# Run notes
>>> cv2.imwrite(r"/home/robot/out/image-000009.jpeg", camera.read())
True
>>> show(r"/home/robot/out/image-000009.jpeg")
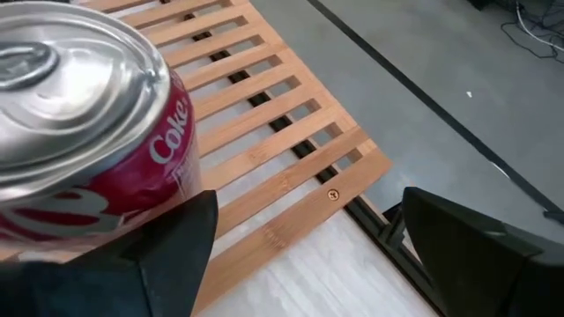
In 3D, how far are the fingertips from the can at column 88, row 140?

Around 7.3 centimeters.

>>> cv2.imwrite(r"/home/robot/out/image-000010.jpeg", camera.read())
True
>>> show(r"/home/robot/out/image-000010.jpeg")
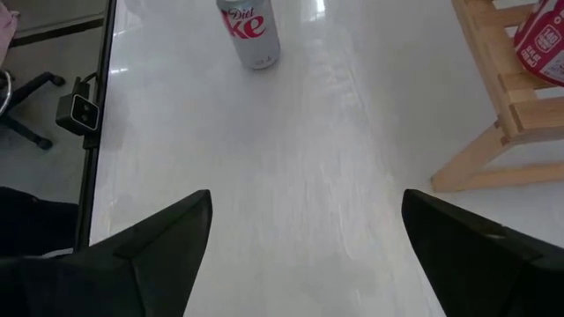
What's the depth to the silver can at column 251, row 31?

Around 36.5 centimeters.

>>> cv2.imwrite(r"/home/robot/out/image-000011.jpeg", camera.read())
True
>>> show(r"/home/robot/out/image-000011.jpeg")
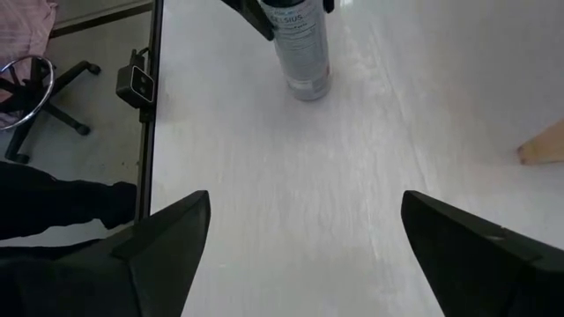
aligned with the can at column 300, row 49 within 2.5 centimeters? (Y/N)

N.

